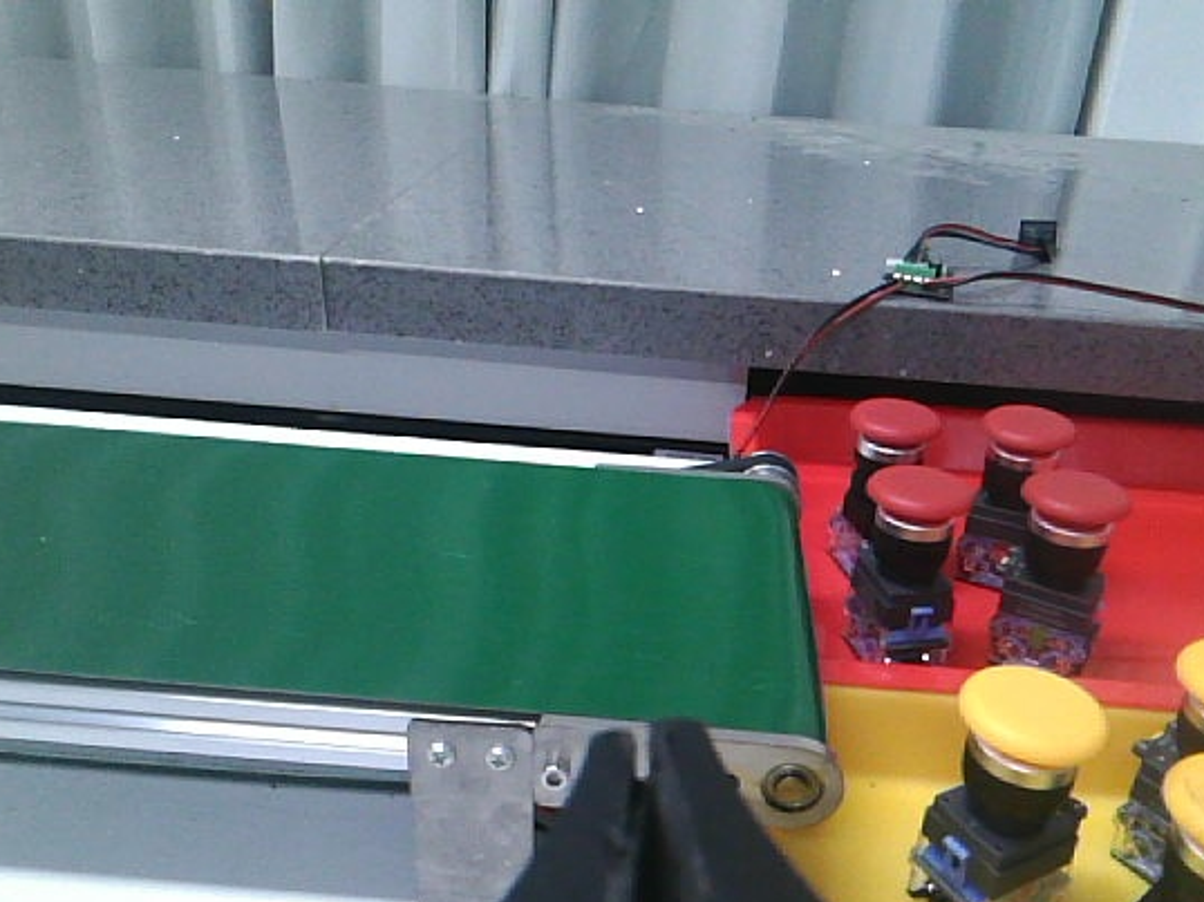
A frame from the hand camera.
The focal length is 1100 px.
Input: is the red button at (916, 493) over 8 cm wide
Output: No.
Input: Judging from the image, how far is the yellow tray at (896, 739) from the yellow button at (1030, 715)?
Output: 9.0 cm.
